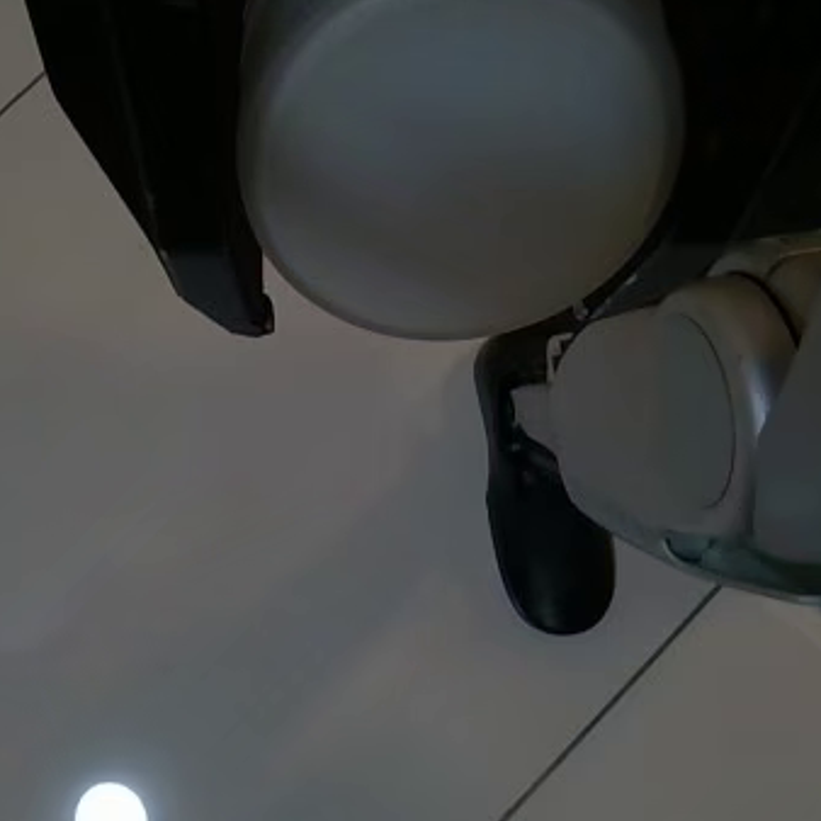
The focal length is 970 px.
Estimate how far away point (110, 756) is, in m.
0.560
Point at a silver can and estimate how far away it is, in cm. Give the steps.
Pixel: (457, 117)
Edge pixels: (241, 94), (681, 94)
Size in pixels = 681 - 241 = 440 px
True size ≈ 3.4 cm
Depth = focal length × true size / size in pixels = 970 × 3.4 / 440 = 7.5 cm
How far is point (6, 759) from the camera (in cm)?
56.4
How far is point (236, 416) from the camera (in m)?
0.587
